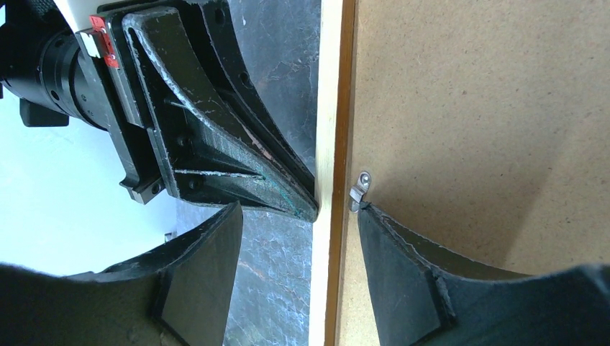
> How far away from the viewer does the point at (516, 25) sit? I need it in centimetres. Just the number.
9.3
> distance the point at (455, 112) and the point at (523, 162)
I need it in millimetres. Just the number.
28
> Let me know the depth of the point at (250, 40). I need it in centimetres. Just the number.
24.3
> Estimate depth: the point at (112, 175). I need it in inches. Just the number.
20.7
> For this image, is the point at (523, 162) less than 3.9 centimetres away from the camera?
no
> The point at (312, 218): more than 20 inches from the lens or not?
no
